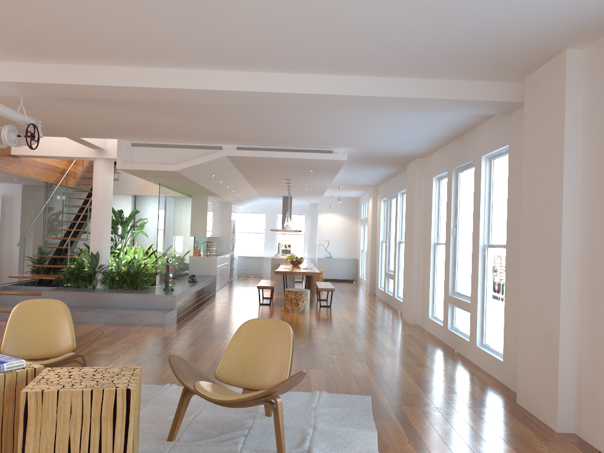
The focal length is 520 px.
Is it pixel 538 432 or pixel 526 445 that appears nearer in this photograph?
pixel 526 445

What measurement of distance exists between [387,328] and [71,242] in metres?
6.21

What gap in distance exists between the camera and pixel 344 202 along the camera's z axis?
17.2 m

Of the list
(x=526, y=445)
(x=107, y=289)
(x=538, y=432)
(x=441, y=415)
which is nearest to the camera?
(x=526, y=445)

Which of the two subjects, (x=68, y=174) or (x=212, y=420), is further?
(x=68, y=174)

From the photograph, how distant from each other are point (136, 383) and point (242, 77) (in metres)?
2.84

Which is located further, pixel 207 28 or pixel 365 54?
pixel 365 54

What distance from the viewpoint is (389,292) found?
37.8ft

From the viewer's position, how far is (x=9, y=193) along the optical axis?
1204cm

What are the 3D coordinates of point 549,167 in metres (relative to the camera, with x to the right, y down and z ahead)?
(1.91, -0.45, 4.04)

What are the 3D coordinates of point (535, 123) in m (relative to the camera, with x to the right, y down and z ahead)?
(1.92, -0.85, 4.31)

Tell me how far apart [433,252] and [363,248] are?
834 cm

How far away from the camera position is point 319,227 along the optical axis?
1716 cm

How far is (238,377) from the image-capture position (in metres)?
3.65

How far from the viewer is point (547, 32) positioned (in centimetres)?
356

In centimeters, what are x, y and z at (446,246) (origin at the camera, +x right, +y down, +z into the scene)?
(197, 28, 711)

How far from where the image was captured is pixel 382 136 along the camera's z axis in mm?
6847

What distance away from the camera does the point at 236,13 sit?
343 cm

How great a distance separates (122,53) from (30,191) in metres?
9.57

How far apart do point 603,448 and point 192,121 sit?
17.0 ft

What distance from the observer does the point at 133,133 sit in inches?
286

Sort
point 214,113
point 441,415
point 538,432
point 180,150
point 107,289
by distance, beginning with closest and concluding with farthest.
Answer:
1. point 538,432
2. point 441,415
3. point 214,113
4. point 180,150
5. point 107,289

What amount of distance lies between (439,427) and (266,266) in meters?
14.0
